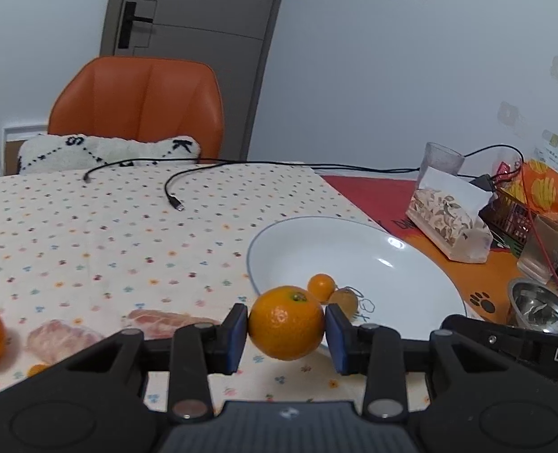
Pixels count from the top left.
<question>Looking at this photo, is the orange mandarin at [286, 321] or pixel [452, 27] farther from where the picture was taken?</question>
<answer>Pixel [452, 27].</answer>
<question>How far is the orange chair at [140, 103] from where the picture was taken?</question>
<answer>798mm.</answer>
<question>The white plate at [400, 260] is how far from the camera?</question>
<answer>349mm.</answer>
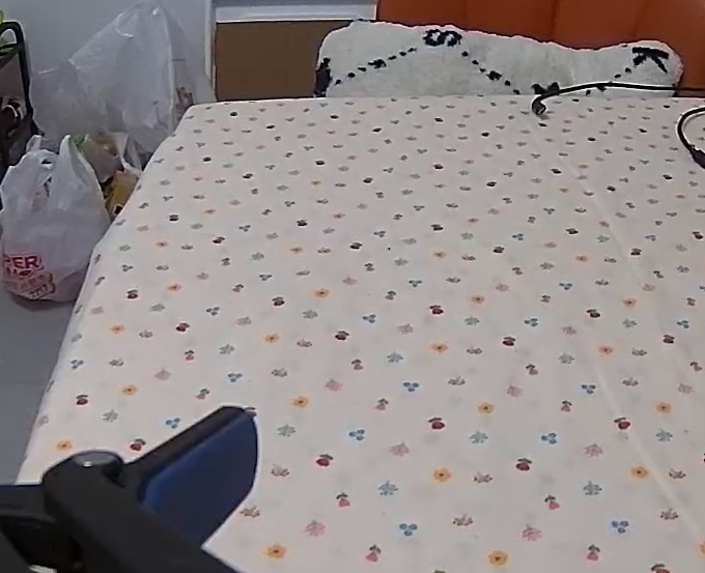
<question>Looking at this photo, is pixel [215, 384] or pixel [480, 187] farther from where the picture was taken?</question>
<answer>Pixel [480, 187].</answer>
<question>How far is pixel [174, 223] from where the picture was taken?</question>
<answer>512mm.</answer>
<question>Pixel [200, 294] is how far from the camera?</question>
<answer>447mm.</answer>
